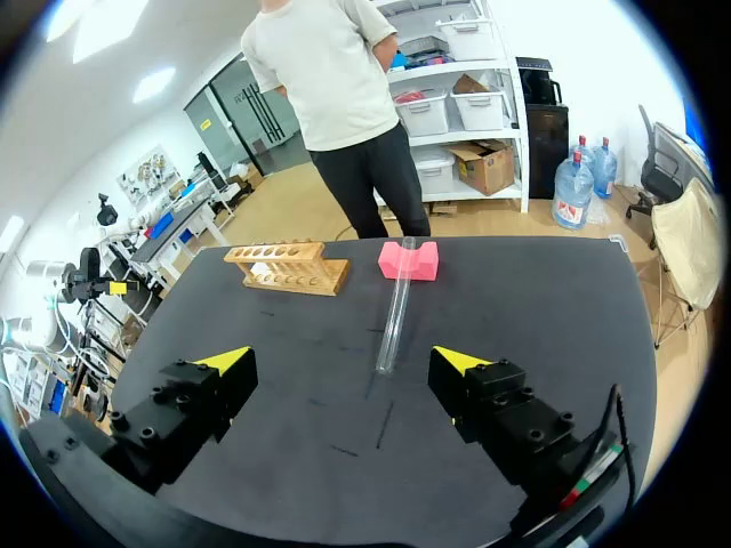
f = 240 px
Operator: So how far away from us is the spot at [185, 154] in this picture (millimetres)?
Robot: approx. 3810 millimetres
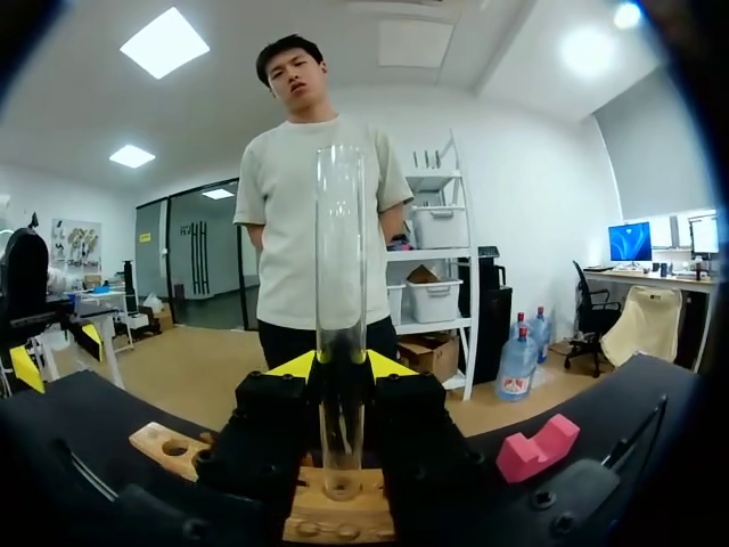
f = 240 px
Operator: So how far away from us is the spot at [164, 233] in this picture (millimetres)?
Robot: approx. 3311 millimetres
